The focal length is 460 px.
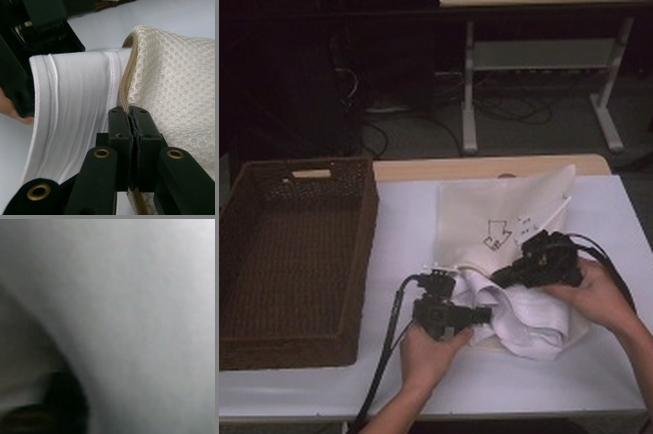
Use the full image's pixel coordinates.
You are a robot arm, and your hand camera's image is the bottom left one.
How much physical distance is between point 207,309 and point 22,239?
0.031 m

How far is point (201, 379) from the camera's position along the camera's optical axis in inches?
2.81

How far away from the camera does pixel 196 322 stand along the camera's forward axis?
7.0 centimetres

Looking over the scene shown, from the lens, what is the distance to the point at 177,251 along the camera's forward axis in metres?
0.069

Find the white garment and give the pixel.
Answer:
[149, 277]

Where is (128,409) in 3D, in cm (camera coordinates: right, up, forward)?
(0.4, -1.3, 7.3)

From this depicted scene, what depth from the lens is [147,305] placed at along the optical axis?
0.071 m

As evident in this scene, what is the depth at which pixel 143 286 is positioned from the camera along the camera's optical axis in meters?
0.070

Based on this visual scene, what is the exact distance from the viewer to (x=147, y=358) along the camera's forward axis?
7.2 centimetres

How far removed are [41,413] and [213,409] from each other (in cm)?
2.7

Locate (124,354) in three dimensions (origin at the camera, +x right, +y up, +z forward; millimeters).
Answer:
(3, -4, 72)

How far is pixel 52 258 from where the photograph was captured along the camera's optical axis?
72mm

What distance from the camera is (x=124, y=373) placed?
0.073 m

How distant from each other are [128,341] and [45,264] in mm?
17
